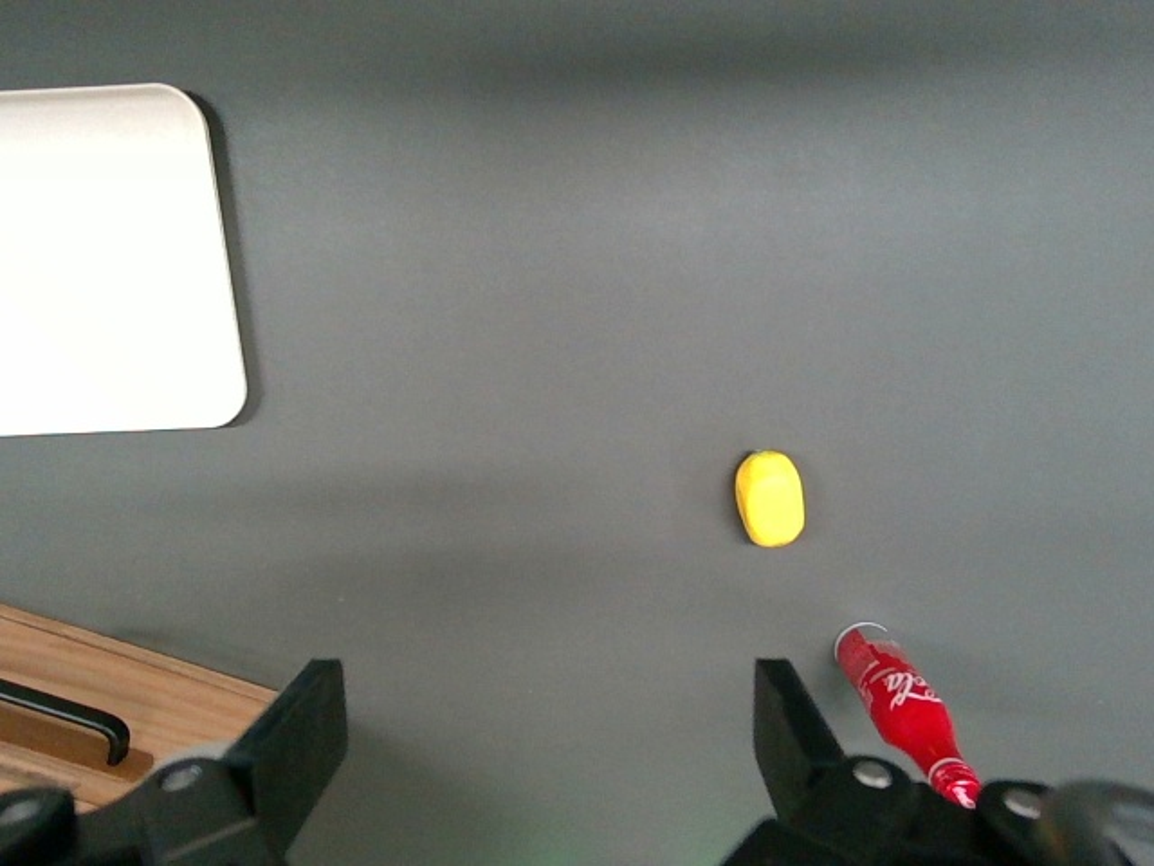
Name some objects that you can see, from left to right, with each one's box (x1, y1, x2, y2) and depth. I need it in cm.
- white tray: [0, 85, 247, 435]; 56.0 cm
- wooden drawer box: [0, 604, 276, 810]; 58.0 cm
- yellow oval object: [736, 451, 804, 547]; 54.6 cm
- red soda bottle: [835, 622, 981, 808]; 49.5 cm

